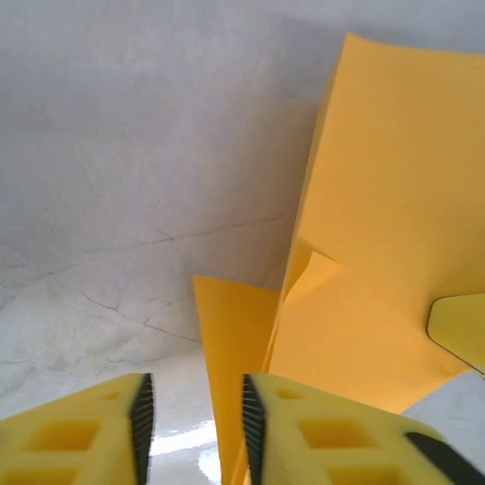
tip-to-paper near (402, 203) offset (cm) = right: 8.5, up: 1.6, forward: 8.5
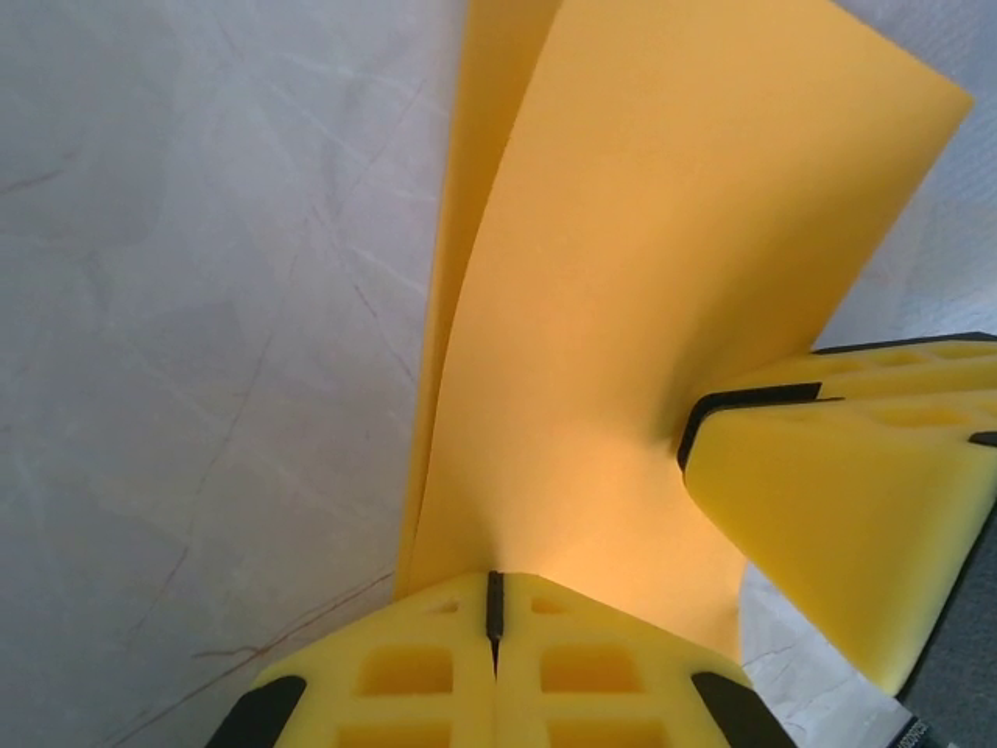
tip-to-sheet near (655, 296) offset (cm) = right: 2.5, up: 4.1, forward: 2.4
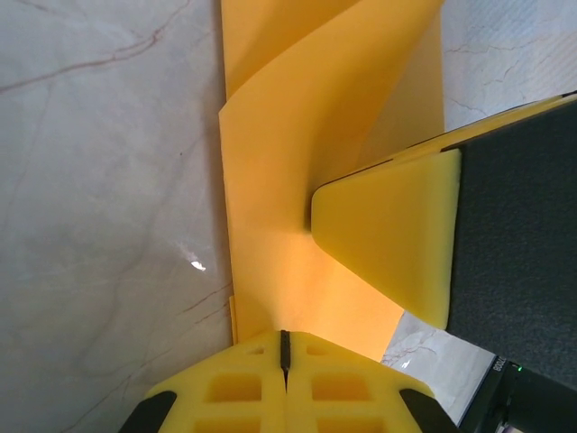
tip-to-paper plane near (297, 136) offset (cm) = right: 0.3, up: 5.2, forward: 1.7
